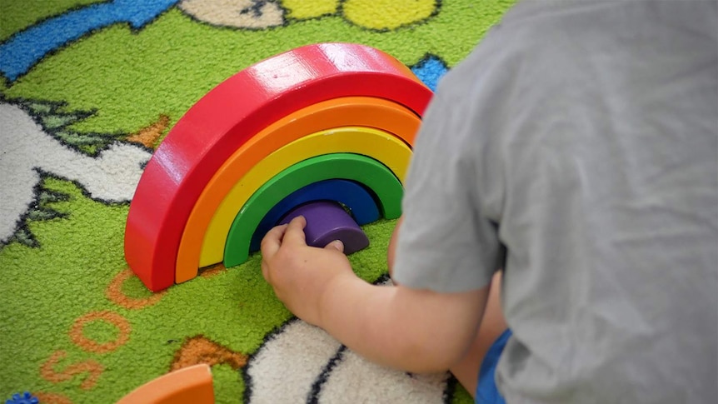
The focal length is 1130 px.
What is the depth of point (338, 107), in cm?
70.2
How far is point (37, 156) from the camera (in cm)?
81.7
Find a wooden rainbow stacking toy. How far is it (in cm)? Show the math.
Position in the image: (275, 156)
Edge pixels: (125, 243), (415, 76)
Size in pixels = sqrt((415 - 125)^2 + (243 - 76)^2) = 335 px
Actual size ≈ 21.0 cm
Depth = focal length * actual size / size in pixels = 1130 * 21.0 / 335 = 70.8 cm
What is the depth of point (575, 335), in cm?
52.7
